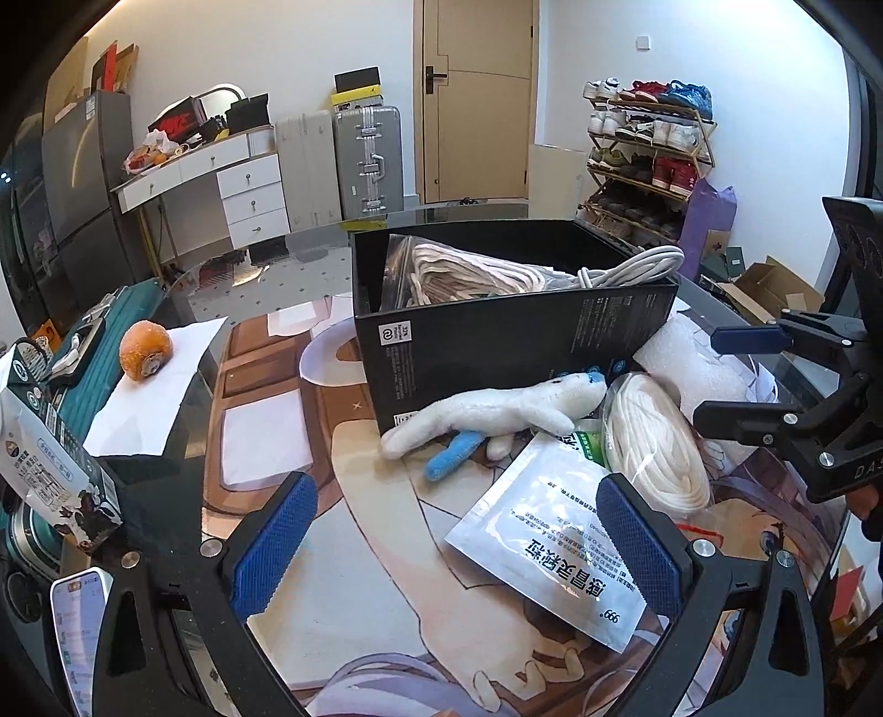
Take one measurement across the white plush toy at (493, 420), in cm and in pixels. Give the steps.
Real span ≈ 3.2 cm
Opposite edges: (483, 389), (505, 454)
Apparent span = √((505 − 483)² + (454 − 389)²) = 69 px
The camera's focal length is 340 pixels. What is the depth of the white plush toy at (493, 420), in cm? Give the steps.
Depth = focal length × real span / apparent span = 340 × 3.2 / 69 = 15.8 cm
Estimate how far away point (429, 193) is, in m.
2.184
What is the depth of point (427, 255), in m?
0.206
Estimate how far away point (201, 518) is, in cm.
13.0
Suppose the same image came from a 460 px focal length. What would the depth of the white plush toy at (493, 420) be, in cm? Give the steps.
Depth = focal length × real span / apparent span = 460 × 3.2 / 69 = 21.3 cm
